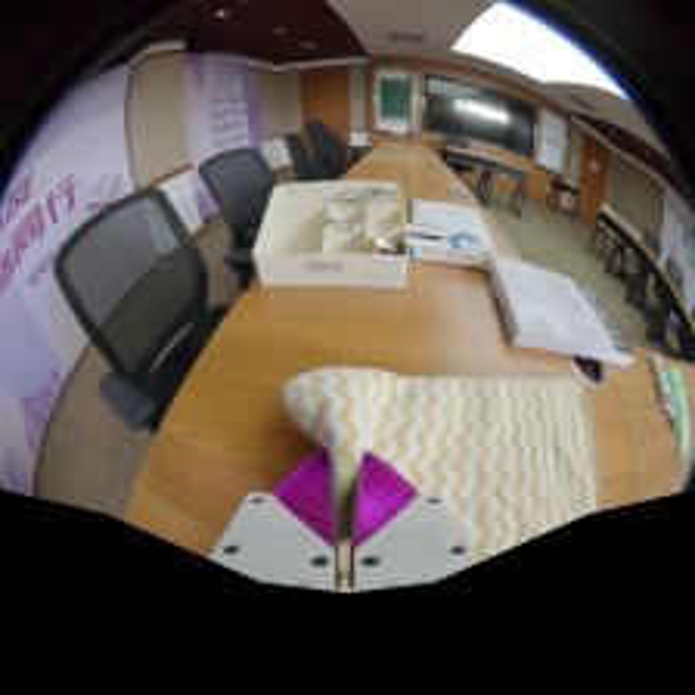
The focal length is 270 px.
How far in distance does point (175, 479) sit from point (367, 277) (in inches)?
13.44

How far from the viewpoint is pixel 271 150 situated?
3.840 meters

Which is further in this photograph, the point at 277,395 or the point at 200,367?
the point at 200,367

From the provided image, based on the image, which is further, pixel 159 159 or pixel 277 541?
pixel 159 159

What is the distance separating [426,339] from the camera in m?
0.311

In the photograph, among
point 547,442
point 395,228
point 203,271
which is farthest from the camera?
point 203,271

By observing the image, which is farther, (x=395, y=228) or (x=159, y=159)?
(x=159, y=159)

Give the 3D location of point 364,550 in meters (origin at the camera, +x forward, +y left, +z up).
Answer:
(0.067, -0.005, -0.064)

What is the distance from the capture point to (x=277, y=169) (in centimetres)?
429.6

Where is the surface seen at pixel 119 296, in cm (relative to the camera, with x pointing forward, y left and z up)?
(53.5, 63.3, 13.9)

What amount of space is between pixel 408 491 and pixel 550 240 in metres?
3.772

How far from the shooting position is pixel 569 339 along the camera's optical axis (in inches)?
10.68

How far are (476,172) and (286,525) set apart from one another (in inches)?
219.64

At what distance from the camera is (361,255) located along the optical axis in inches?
13.60

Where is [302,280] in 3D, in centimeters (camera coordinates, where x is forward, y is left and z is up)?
(38.3, 6.6, 9.5)

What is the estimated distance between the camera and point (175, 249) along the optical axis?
68.5 cm

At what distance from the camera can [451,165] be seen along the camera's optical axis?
10.788 ft

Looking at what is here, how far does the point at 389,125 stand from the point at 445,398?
5.499 m

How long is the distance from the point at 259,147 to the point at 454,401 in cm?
467.3

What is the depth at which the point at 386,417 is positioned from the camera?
0.217 m

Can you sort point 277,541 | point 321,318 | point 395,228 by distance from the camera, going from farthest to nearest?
point 395,228
point 321,318
point 277,541

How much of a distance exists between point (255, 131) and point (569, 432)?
4.725 metres

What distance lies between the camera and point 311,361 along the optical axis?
0.958 feet
